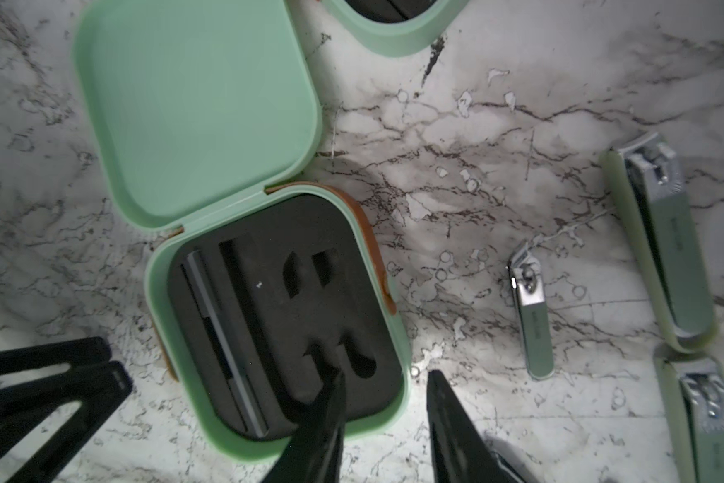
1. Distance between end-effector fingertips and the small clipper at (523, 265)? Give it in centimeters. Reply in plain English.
I estimate 7.1 centimetres.
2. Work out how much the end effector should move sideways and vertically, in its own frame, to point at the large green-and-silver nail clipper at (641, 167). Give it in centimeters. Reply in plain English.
Move 9.5 centimetres right and 6.1 centimetres up.
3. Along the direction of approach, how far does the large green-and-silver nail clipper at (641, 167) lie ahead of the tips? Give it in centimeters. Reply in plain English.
It's 4.3 centimetres.
